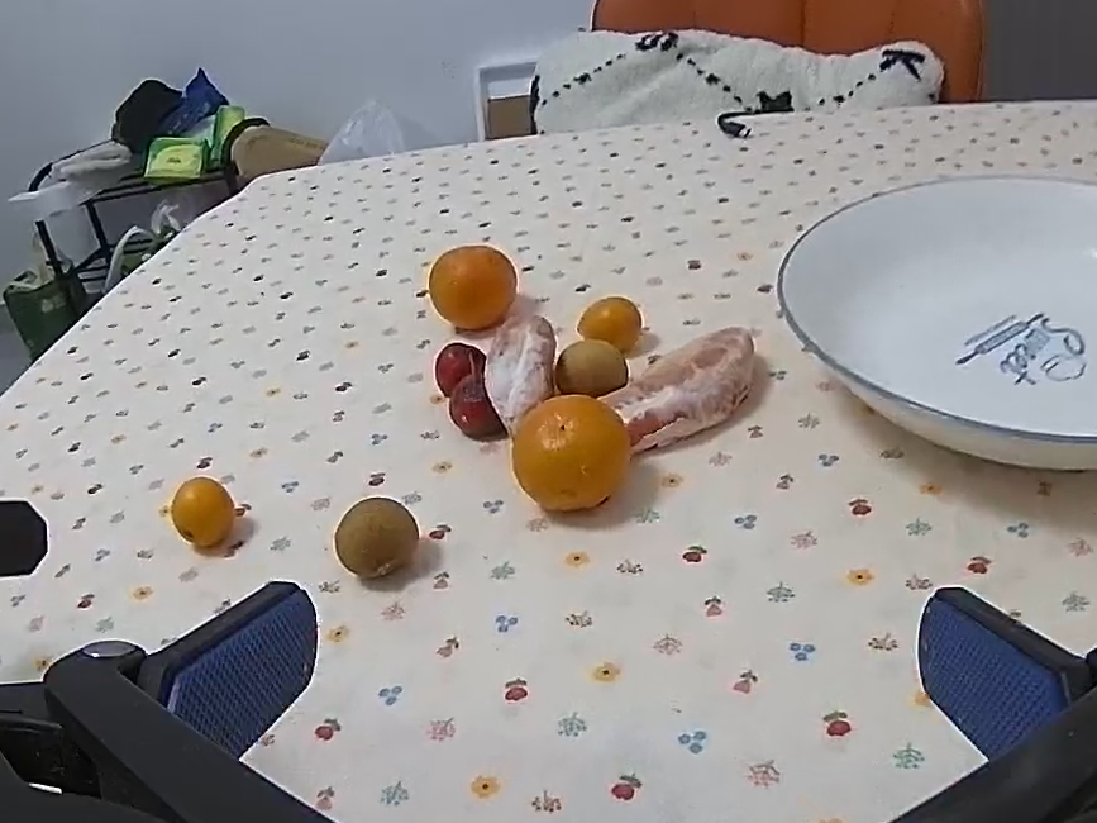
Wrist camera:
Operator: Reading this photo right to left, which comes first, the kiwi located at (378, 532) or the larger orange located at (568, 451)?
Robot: The larger orange.
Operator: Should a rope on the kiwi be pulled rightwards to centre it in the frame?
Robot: Yes.
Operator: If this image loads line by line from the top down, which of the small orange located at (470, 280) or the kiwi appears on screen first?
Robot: The small orange.
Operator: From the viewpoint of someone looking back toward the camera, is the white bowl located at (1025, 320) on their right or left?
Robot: Left.
